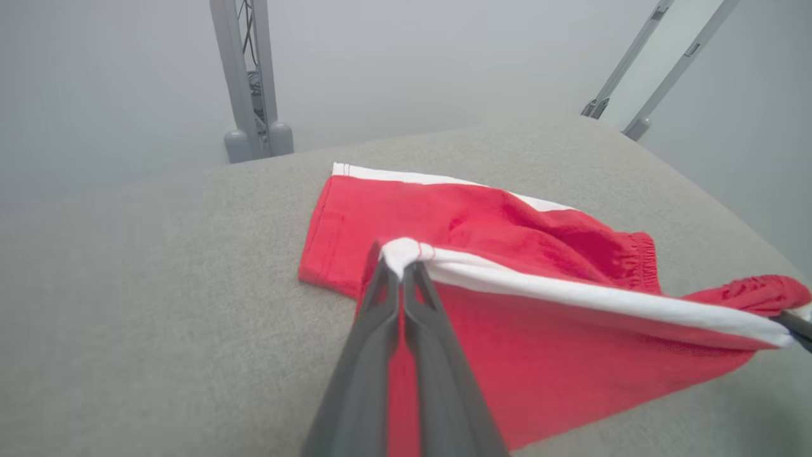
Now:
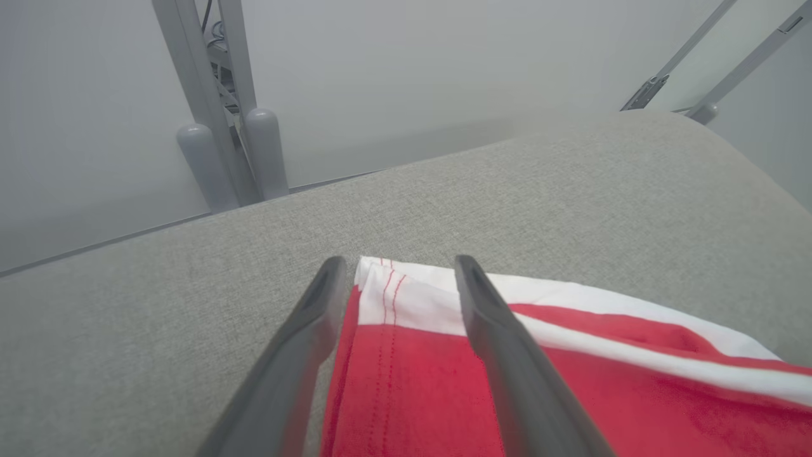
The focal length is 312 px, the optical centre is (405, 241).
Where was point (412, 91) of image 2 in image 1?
[387, 112]
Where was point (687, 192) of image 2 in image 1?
[559, 155]
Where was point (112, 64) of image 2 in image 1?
[192, 88]
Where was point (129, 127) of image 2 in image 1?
[196, 130]
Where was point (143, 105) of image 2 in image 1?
[206, 115]
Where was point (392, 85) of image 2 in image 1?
[372, 107]
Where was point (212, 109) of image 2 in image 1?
[249, 120]
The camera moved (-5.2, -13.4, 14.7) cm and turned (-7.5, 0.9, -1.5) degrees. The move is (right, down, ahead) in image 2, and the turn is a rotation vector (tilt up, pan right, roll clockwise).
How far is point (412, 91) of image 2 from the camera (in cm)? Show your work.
Same point in image 1: (387, 112)
Lens distortion: small
With the camera's turn undone = (387, 112) rotated by (7.5, -0.9, 1.5) degrees = (385, 60)
Parallax in y = 60 - 91 = -31 px
Pixels from centre = 60 - 241 = -181 px
Depth = (focal length * move down - pixels from centre * move ahead) / parallax = (312 * (-13.4) - (-181) * 14.7) / (-31) = (-4180.8 - (-2660.7)) / (-31) = -1520.1 / (-31) = 49.0 cm
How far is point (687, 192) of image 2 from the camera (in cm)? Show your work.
Same point in image 1: (559, 155)
Lens distortion: too large to triangulate
Depth by eye ≈ 29.7 cm
